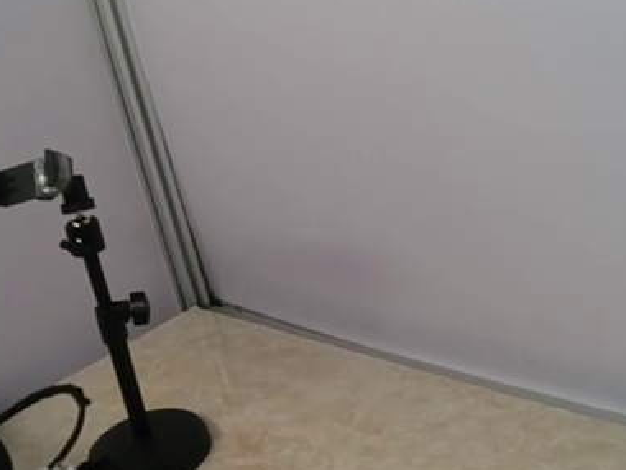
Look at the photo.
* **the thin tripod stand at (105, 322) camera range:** 26.4 inches.
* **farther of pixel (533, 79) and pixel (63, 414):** Pixel (63, 414).
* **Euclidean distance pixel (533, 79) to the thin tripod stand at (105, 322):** 15.2 inches.
